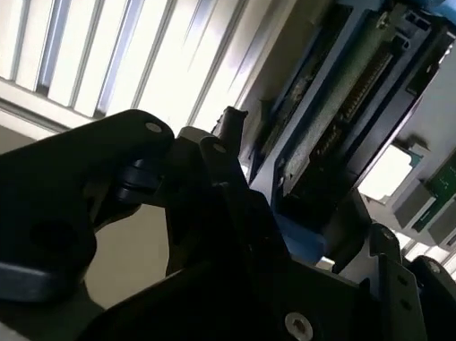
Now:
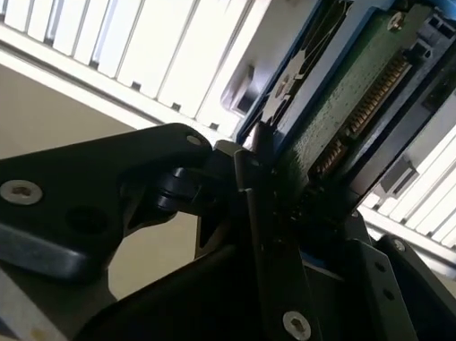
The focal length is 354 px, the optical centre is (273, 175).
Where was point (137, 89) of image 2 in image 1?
hidden
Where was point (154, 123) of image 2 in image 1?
hidden
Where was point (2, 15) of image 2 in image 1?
out of view
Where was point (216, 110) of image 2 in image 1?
hidden
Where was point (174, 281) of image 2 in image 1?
on the gripper
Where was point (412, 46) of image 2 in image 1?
moved
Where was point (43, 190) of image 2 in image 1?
on the gripper
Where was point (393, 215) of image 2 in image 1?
hidden
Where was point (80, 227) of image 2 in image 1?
on the gripper
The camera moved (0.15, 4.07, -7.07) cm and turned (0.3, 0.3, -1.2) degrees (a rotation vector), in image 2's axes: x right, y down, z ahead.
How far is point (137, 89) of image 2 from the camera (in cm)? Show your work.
In image 1: hidden, so can't triangulate
Depth by eye ≈ 33.0 cm
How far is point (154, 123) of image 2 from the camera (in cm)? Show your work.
In image 1: hidden, so can't triangulate
Depth by eye ≈ 34.6 cm
